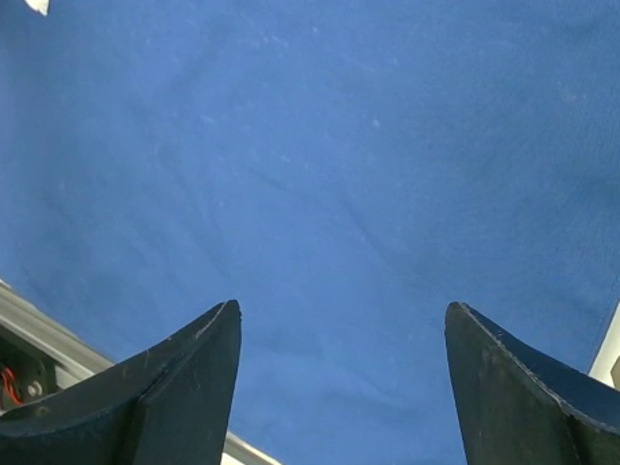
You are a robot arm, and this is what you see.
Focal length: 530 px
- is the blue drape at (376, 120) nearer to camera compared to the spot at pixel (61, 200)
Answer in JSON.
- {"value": true}
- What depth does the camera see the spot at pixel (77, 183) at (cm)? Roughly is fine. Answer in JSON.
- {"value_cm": 41}
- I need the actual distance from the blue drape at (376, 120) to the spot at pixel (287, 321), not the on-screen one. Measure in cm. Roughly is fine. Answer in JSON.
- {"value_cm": 13}
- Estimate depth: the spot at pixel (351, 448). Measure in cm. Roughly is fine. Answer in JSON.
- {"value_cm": 31}
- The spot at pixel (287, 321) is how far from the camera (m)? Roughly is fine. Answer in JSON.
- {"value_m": 0.32}
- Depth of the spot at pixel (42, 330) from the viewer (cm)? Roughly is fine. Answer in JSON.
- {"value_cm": 52}
